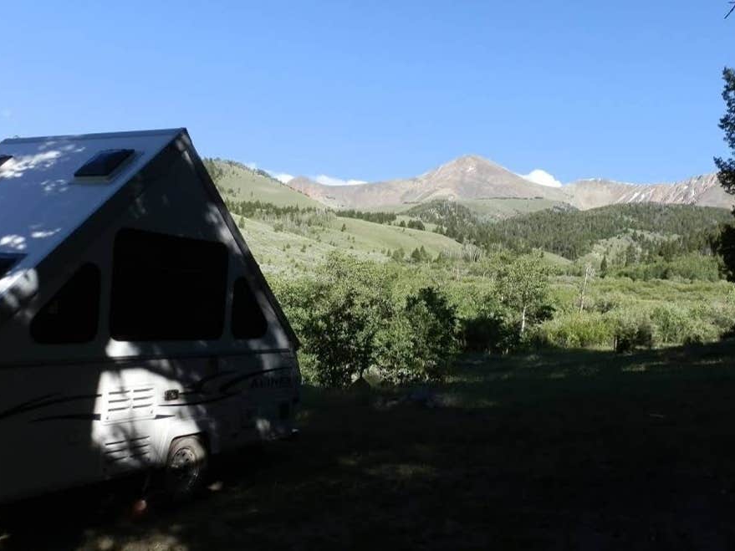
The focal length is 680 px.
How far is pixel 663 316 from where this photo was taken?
54700 millimetres

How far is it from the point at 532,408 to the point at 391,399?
281 cm

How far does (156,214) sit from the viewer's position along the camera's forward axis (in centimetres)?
658

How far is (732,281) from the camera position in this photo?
30.0 m

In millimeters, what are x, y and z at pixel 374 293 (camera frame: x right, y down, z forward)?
(364, 951, 36936)

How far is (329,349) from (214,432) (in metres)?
28.1

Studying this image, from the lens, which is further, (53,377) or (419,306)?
(419,306)

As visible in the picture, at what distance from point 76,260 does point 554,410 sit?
8466 millimetres

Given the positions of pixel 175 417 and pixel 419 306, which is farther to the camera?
pixel 419 306

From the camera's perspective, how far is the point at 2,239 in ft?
19.2

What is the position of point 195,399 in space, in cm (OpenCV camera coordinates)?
(-171, 123, 680)

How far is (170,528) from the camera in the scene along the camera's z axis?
236 inches

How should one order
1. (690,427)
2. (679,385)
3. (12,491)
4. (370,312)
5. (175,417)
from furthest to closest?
(370,312) > (679,385) > (690,427) > (175,417) > (12,491)

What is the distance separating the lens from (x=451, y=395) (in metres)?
14.0

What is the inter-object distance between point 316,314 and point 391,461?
27.3 meters

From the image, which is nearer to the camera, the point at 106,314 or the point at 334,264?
the point at 106,314

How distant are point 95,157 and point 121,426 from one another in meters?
2.59

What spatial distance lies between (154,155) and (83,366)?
2146mm

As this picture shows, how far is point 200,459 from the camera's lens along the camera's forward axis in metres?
6.88

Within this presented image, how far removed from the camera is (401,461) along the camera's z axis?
837cm

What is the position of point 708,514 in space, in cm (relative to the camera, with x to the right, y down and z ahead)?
(305, 214, 607)

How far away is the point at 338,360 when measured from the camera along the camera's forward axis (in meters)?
34.8

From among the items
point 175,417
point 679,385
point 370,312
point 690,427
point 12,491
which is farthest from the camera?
point 370,312
